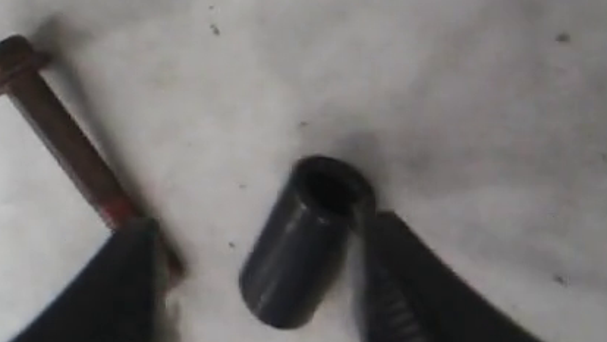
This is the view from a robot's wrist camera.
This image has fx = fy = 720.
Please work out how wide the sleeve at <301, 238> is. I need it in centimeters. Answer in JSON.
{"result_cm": 1.7}

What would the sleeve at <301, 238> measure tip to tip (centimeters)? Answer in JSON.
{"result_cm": 3.7}

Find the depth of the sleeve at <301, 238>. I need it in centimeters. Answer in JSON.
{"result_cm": 13.7}

